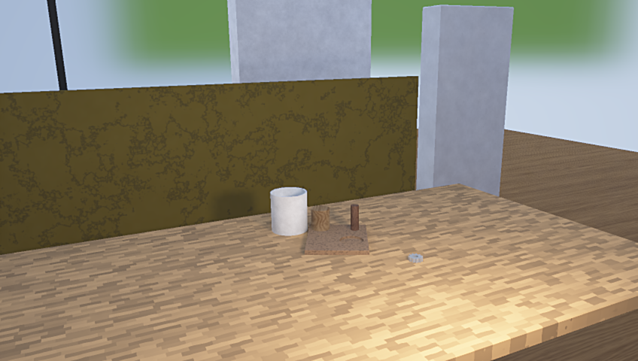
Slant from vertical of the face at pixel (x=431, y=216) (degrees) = 90
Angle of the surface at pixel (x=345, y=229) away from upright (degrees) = 90
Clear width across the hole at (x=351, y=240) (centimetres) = 5.3
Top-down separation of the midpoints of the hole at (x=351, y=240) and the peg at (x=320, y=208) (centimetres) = 10.6
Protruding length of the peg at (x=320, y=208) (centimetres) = 4.9
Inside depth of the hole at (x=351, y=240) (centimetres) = 0.6
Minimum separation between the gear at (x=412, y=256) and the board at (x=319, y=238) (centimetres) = 8.1
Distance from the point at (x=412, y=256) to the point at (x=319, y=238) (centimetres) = 21.6
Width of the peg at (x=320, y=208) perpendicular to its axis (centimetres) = 4.4
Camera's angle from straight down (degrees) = 76
